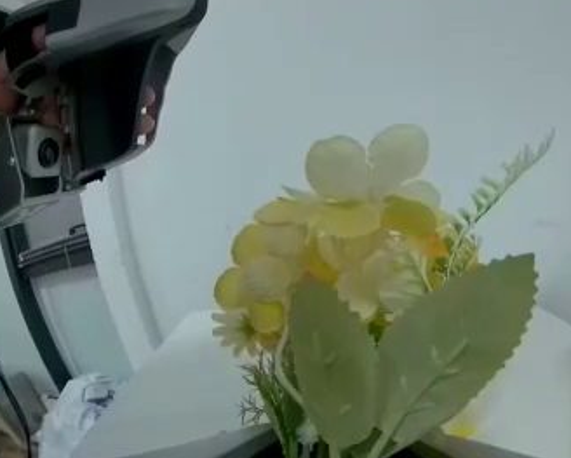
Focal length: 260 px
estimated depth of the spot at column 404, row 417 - 6 cm
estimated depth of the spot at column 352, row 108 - 60 cm
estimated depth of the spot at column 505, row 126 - 42 cm
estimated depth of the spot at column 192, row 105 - 67 cm
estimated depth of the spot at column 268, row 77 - 64 cm
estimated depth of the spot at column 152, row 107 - 17 cm
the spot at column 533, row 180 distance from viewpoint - 35 cm
